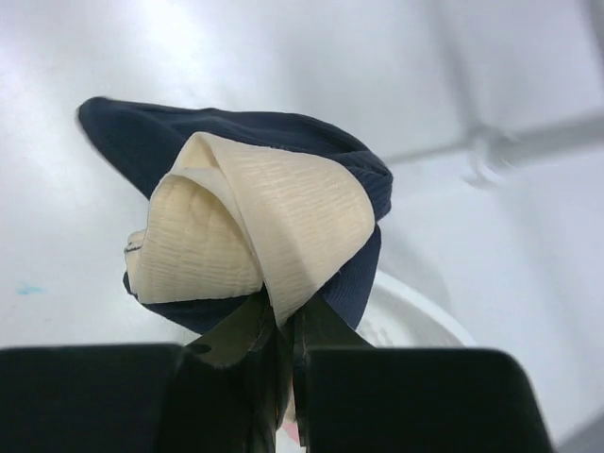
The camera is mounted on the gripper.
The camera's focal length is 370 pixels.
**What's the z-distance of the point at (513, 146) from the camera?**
about 13.5 inches

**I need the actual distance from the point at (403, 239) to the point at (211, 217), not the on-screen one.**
about 11.6 inches

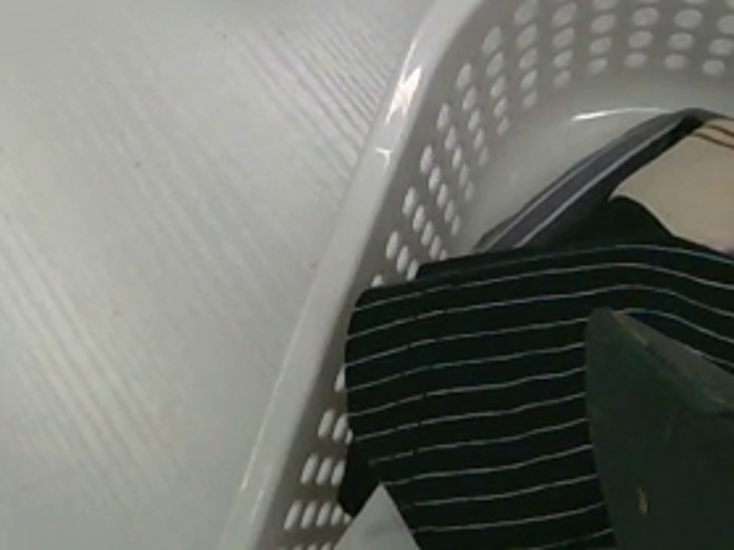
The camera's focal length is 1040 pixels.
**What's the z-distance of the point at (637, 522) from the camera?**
about 5.1 inches

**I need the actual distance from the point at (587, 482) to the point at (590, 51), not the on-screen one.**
about 5.5 inches

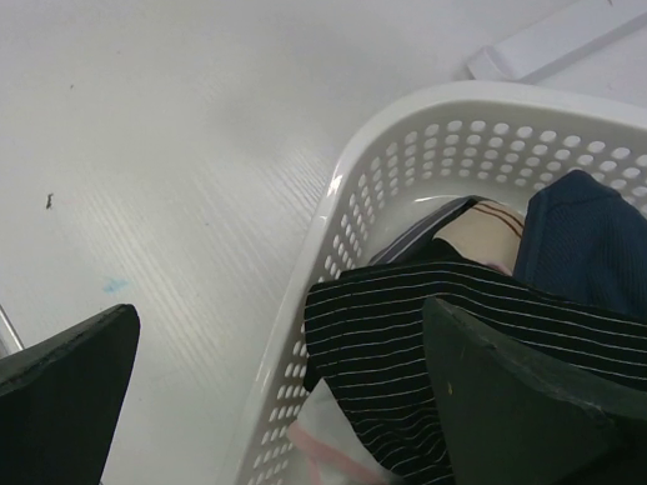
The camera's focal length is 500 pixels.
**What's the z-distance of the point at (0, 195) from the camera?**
about 14.2 inches

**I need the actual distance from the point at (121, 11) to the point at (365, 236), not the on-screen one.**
about 10.7 inches

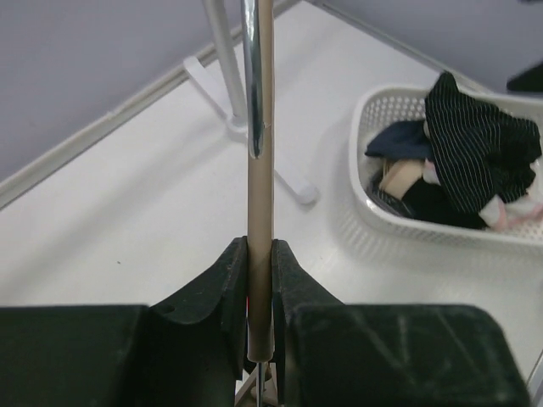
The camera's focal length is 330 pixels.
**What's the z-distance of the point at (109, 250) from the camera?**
about 18.9 inches

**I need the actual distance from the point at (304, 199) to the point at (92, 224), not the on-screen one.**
about 12.6 inches

